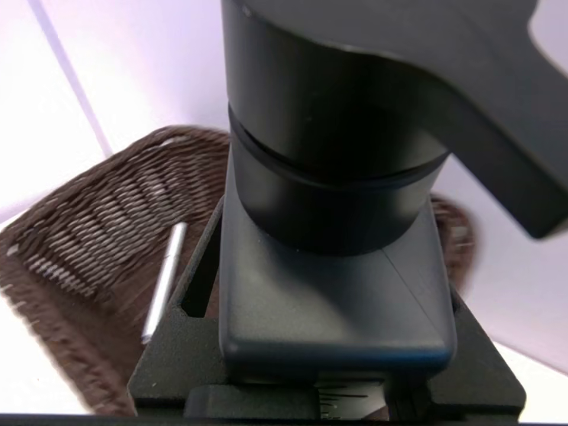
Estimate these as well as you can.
Estimate depth: the white pen seen at (162,278). (Unit: inches) Leave out the unit. -> 13.3
How much farther off is pixel (565,251) than the black bottle seen at (338,296)? (Unit: inches) Leave out the unit. -> 5.6
For this image, is the camera closer to pixel (164,82) or not, when compared with pixel (351,276)? Answer yes or no. -> no
Compute the depth of pixel (38,248) in camera coordinates. (Unit: inches) Leave out the unit. -> 11.5
Pixel (565,251) to the black bottle seen at (338,296), how far? (Unit: inches) Leave out the unit. -> 7.8
what is distance between the white pen seen at (162,278) and pixel (326,321)
(Unit: inches) Leave out the unit. -> 11.8
